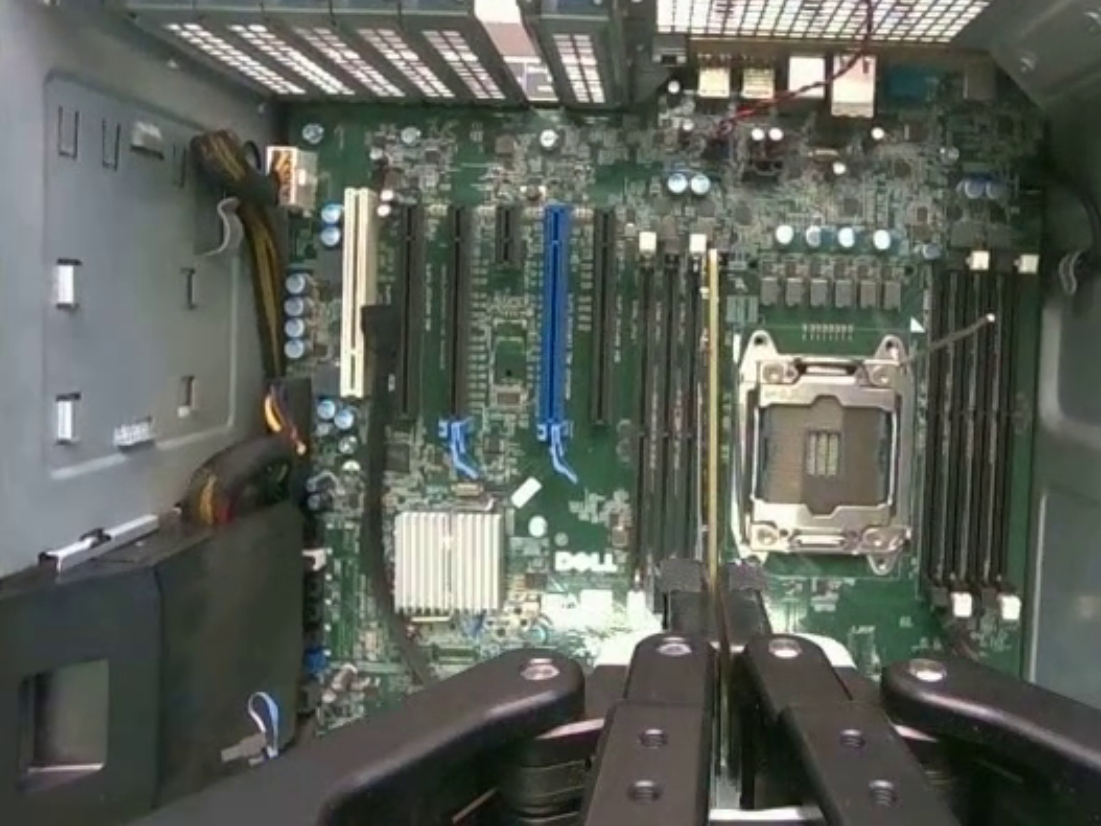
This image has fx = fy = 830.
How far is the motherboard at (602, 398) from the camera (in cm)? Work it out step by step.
Real span ~ 30.6 cm
Opposite edges: (316, 417), (1033, 370)
Span in pixels = sqrt((1033 - 316)**2 + (417 - 370)**2) = 719 px
Depth = focal length * real span / span in pixels = 830 * 30.6 / 719 = 35.3 cm
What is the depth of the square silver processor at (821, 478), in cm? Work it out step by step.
Real span ~ 8.5 cm
Opposite edges: (818, 552), (827, 354)
Span in pixels = sqrt((827 - 818)**2 + (552 - 354)**2) = 198 px
Depth = focal length * real span / span in pixels = 830 * 8.5 / 198 = 35.6 cm
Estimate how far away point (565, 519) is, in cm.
35.4
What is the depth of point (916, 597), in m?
0.356
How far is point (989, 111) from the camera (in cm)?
35.1
